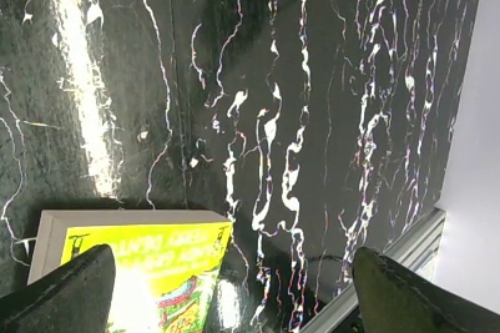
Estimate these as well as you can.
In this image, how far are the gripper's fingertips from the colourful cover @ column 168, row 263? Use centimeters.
Approximately 16.2 cm.
